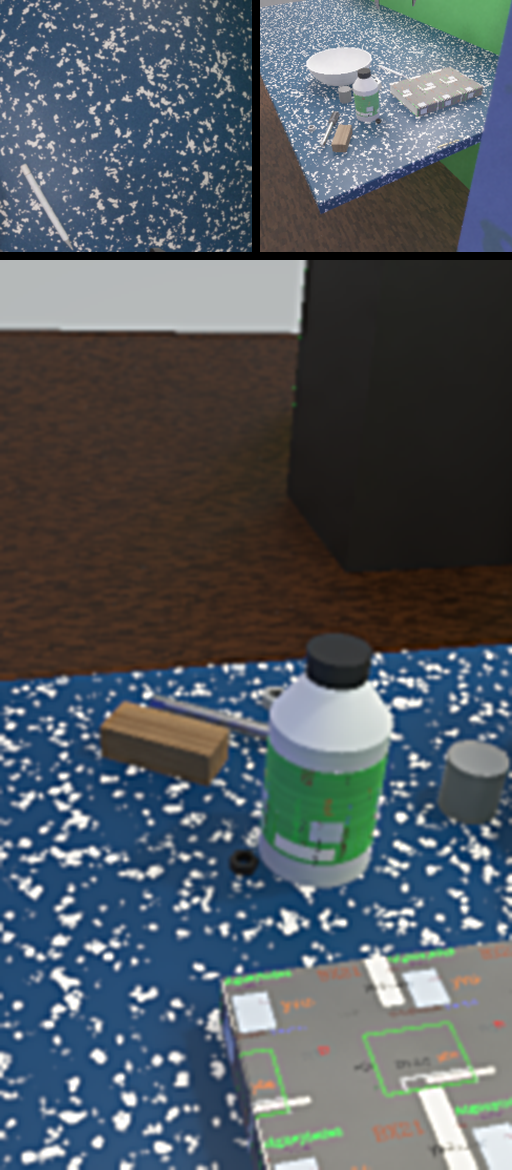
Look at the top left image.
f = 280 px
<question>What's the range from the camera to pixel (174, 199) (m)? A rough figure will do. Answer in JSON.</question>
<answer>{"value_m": 0.33}</answer>
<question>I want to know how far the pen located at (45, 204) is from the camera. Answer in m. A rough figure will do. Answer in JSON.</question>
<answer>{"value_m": 0.30}</answer>
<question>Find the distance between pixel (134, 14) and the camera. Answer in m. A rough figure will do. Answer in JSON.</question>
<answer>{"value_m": 0.31}</answer>
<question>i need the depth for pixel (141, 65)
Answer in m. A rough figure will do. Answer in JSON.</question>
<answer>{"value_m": 0.32}</answer>
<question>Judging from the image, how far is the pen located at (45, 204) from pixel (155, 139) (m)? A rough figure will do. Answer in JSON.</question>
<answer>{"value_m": 0.15}</answer>
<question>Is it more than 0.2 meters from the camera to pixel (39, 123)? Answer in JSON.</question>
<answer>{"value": true}</answer>
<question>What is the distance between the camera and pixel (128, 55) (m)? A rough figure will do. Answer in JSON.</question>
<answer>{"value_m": 0.31}</answer>
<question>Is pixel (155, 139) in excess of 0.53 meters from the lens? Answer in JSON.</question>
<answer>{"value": false}</answer>
